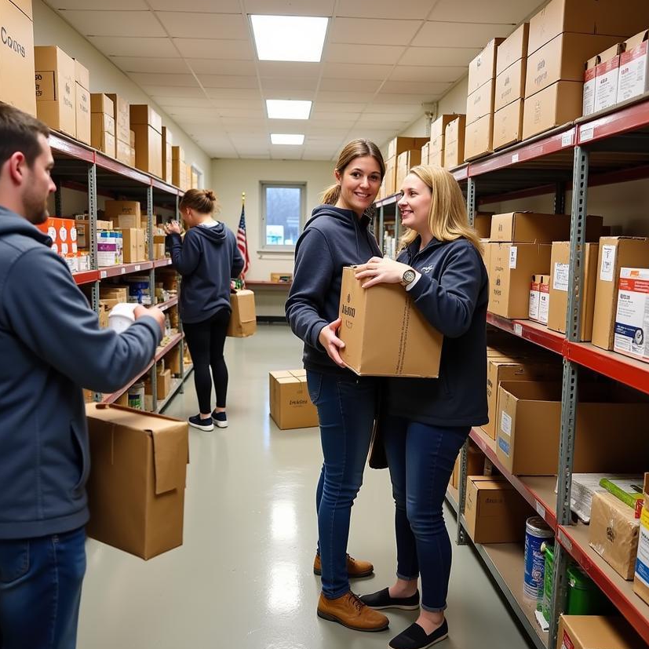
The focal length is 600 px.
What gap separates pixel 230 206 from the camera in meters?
11.6

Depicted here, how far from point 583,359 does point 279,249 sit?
404 inches

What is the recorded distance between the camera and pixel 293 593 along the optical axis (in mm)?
2429

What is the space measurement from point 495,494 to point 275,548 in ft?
3.42

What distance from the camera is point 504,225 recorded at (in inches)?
101

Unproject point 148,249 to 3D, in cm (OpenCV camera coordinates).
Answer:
(-143, -60, 490)

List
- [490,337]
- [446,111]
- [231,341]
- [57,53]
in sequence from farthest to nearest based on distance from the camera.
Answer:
[231,341], [446,111], [490,337], [57,53]

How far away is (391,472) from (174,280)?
442 cm

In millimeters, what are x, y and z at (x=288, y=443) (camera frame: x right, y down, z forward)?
(-264, 872, 4374)

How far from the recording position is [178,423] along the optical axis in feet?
4.62

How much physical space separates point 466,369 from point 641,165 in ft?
4.07

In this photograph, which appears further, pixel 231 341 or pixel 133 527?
pixel 231 341

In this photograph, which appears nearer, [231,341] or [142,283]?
[142,283]

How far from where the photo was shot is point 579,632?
1704 millimetres

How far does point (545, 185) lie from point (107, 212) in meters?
3.01

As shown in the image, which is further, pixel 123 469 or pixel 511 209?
pixel 511 209

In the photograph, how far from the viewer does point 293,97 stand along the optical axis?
21.7 feet

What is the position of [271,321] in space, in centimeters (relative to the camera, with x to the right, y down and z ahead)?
(-99, -5, 1135)

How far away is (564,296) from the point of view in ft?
6.67

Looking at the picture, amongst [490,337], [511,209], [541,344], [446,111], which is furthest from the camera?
[446,111]

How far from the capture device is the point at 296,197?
38.9 ft

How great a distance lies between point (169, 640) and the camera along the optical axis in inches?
83.5

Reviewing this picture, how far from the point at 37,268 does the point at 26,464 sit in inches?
15.2
